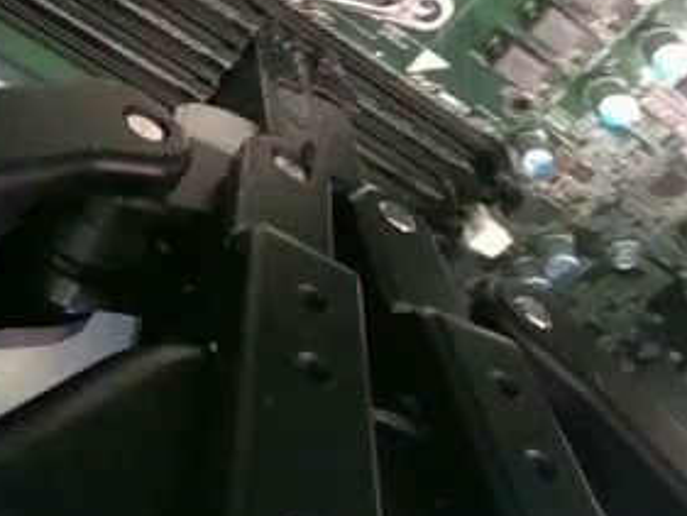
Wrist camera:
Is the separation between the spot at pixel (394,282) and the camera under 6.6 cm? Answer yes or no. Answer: No
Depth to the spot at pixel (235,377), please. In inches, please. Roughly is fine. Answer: Depth: 3 in.
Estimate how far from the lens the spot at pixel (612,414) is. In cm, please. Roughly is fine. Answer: Its depth is about 11 cm.
